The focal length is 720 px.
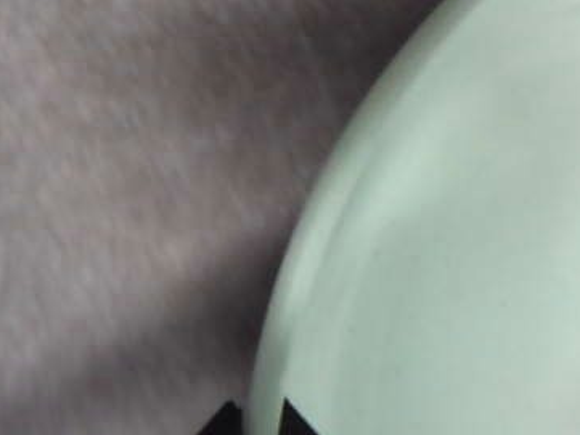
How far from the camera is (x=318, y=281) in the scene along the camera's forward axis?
0.404 ft

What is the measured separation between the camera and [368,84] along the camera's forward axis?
155mm

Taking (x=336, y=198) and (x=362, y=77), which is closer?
(x=336, y=198)

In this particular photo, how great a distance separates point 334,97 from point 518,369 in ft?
0.218

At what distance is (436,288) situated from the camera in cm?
13.6

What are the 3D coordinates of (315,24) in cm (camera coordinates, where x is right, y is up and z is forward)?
(0.5, 3.9, 14.9)

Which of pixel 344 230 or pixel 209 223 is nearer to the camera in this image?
pixel 344 230

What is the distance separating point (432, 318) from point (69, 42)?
8.5 cm

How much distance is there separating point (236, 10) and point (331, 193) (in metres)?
0.046

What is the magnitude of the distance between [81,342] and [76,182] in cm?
3.4

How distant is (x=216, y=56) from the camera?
0.472ft

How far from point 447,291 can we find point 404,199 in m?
0.020

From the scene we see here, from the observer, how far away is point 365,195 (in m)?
0.127

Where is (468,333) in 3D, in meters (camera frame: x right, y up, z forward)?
(0.034, -0.022, 0.140)

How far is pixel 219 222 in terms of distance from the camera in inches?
5.95

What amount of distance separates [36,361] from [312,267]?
0.066 metres

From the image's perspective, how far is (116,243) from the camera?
5.72 inches

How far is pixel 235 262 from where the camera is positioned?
0.506ft

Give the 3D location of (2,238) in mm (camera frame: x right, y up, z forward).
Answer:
(-56, -4, 138)

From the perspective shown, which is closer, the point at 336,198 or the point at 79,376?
the point at 336,198

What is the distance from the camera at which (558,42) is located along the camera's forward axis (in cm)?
12.8
